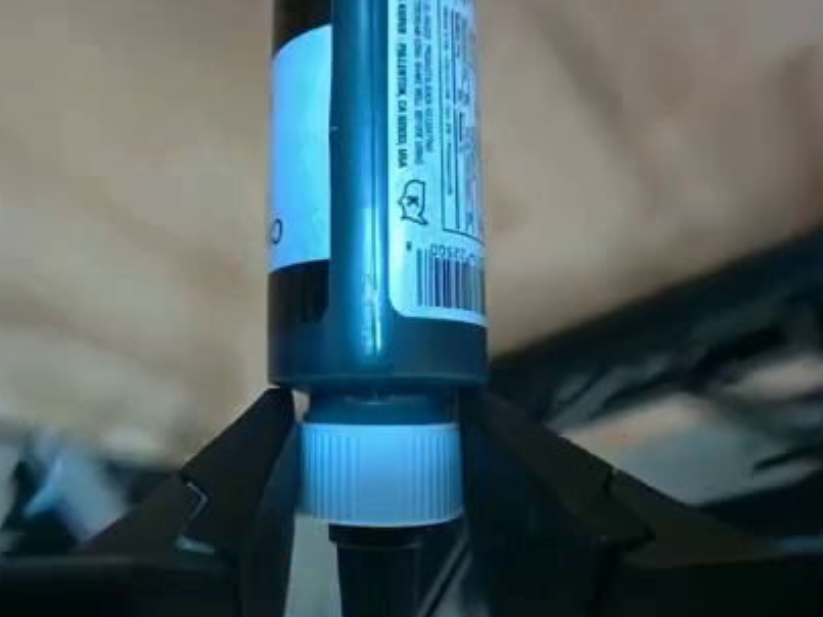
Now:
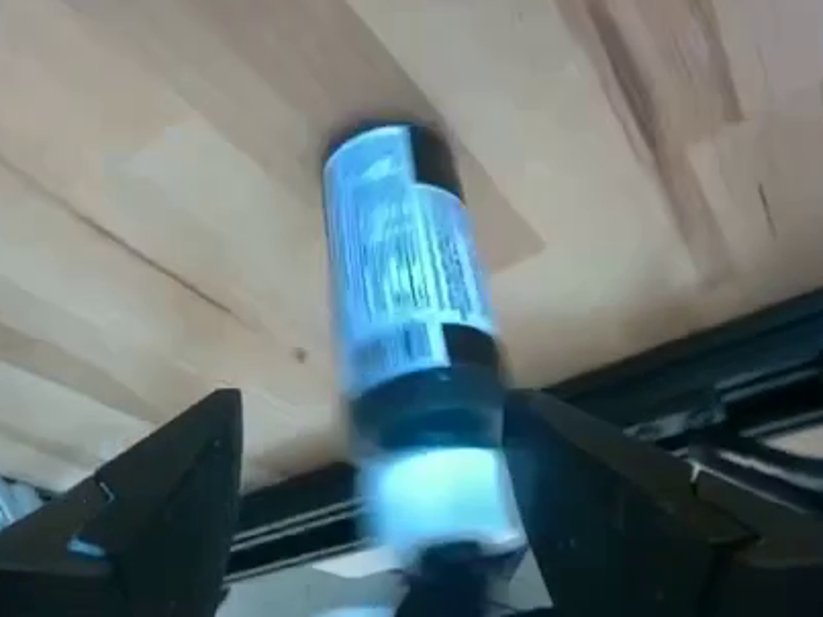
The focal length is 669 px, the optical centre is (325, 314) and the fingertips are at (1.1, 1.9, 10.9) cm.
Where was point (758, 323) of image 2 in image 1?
[727, 276]
